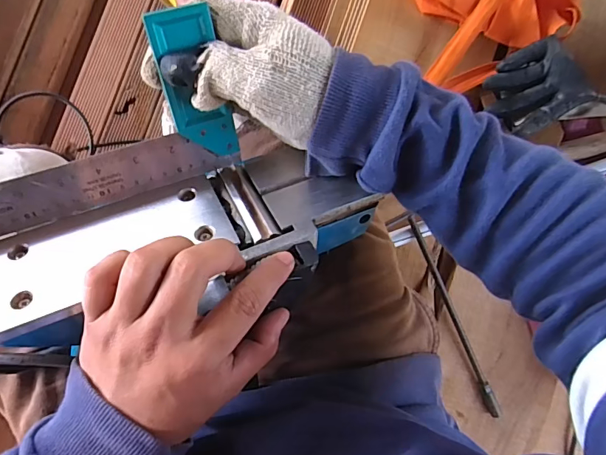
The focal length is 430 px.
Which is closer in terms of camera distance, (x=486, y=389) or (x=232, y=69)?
(x=232, y=69)

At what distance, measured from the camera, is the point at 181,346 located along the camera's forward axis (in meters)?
0.222

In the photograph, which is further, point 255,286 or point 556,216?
point 556,216

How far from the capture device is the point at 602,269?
266mm

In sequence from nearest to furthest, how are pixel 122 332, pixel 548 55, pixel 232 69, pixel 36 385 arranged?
pixel 122 332 < pixel 232 69 < pixel 36 385 < pixel 548 55

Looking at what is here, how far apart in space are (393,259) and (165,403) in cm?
24.2

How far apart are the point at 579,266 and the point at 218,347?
8.71 inches

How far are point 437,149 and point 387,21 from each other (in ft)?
1.208

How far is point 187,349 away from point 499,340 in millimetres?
480

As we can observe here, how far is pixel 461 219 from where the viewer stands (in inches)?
11.58

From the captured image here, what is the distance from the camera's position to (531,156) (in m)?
0.281

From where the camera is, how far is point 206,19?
26.6cm

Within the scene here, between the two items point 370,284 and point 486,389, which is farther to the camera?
point 486,389

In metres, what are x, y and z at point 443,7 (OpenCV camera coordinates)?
(0.179, -0.280, 0.562)

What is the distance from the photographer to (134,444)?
234mm

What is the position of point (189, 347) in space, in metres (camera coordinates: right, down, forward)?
(-0.059, 0.062, 0.222)

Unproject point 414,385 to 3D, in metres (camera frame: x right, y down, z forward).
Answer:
(0.099, 0.141, 0.391)

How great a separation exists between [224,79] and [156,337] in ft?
0.504

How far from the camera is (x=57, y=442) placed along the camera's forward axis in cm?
23.7

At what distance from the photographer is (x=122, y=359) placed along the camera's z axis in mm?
224

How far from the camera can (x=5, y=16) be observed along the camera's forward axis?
29.23 inches

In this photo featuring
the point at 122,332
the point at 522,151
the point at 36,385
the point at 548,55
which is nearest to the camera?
the point at 122,332

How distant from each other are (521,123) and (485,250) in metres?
0.313
